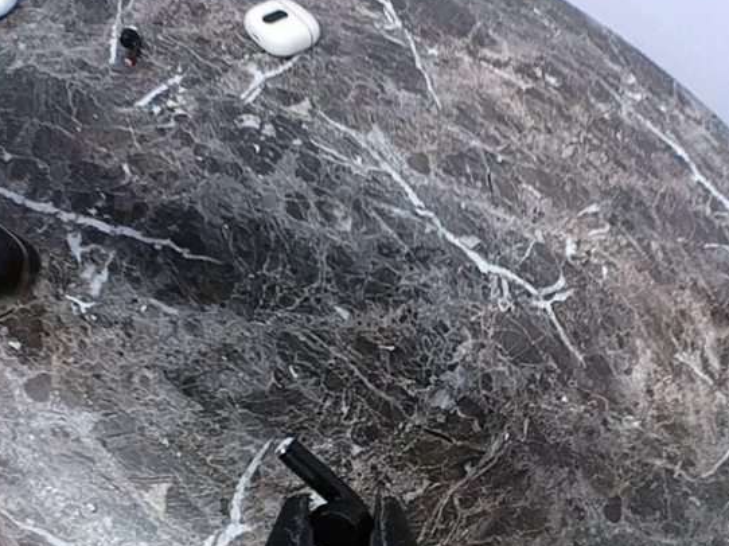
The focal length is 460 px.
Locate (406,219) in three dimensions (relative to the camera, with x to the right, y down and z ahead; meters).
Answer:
(0.025, -0.031, 0.269)

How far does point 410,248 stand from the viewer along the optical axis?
0.861 feet

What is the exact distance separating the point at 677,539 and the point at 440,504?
182 mm

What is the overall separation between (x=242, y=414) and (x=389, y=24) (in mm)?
310

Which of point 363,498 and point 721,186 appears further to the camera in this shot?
point 721,186

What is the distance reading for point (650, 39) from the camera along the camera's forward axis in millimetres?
424

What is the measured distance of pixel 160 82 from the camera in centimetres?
27.6

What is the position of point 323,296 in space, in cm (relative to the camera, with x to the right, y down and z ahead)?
(-2.2, 1.2, 24.1)

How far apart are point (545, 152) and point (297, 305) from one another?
0.214 meters

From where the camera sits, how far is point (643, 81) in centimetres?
39.5

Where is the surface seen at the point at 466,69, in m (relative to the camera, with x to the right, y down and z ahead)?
(0.081, -0.160, 0.334)

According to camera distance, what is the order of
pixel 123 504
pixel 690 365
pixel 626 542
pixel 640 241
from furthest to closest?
pixel 640 241
pixel 690 365
pixel 626 542
pixel 123 504

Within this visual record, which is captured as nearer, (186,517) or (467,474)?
(186,517)

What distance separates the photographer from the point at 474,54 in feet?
1.128

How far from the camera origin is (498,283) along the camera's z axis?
0.265 meters

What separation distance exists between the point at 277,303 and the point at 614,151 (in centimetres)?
29.5

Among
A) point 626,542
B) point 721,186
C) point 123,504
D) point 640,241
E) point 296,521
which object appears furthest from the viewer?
point 721,186

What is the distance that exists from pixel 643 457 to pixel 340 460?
194mm

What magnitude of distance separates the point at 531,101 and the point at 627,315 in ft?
0.588

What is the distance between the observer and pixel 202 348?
8.60 inches

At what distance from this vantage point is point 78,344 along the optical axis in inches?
8.06

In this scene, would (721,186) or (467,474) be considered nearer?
(467,474)

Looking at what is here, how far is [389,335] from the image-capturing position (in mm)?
240
